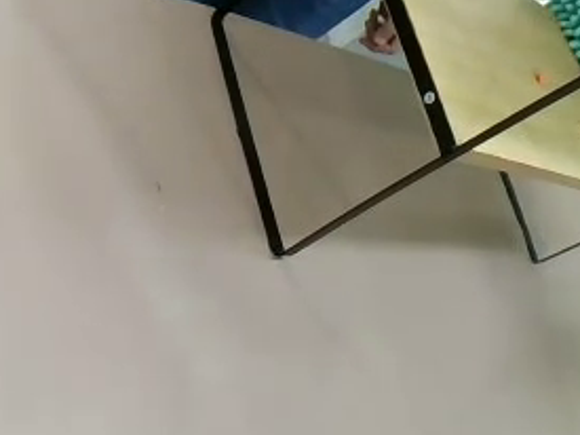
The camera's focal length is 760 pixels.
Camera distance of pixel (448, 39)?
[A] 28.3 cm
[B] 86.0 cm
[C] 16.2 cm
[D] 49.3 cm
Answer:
D
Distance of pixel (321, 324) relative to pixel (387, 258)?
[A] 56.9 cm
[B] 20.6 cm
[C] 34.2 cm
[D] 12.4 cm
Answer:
D
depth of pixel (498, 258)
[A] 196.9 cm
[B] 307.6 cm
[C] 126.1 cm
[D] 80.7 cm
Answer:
D
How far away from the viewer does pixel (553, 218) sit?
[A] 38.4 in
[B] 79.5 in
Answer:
A
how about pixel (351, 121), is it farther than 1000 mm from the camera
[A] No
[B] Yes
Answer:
A
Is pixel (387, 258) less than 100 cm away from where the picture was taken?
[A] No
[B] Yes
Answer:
B
